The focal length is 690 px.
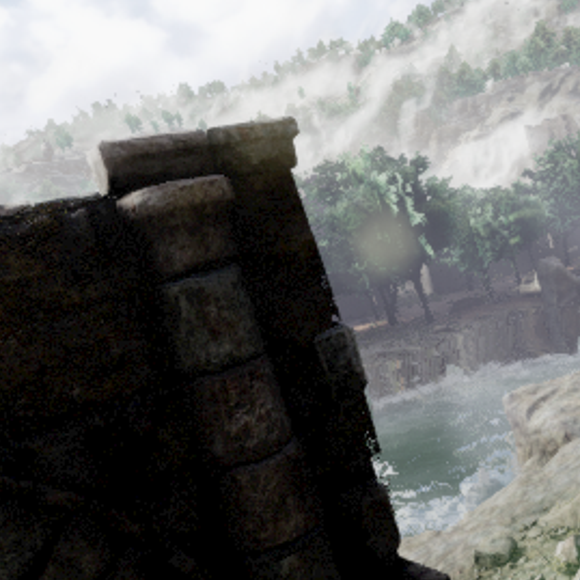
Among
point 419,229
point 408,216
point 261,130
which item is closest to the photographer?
point 261,130

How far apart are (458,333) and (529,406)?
1011 inches

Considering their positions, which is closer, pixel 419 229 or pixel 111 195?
pixel 111 195

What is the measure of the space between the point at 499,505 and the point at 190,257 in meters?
11.2

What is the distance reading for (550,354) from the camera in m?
37.3

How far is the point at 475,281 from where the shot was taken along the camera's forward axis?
68237 mm

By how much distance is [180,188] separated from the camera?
14.7ft

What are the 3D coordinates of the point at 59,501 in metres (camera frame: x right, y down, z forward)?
(-1.27, 1.22, 4.26)

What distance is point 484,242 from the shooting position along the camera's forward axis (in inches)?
2001

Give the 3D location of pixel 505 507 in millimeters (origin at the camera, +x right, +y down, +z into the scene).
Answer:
(4417, 4444, 13310)

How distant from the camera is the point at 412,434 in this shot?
2873 cm

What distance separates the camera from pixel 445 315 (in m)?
48.6

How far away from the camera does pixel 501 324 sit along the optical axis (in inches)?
1763

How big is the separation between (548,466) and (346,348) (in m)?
12.0

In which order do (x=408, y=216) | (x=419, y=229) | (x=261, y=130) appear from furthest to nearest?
(x=419, y=229), (x=408, y=216), (x=261, y=130)

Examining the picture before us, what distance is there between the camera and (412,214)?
4252 cm

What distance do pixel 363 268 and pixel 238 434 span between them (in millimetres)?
41658

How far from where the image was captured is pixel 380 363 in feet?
131

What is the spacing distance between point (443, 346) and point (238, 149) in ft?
125

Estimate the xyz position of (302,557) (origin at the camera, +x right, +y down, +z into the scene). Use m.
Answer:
(0.12, 1.81, 4.66)

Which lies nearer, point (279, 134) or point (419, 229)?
point (279, 134)

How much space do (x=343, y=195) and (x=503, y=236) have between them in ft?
53.7
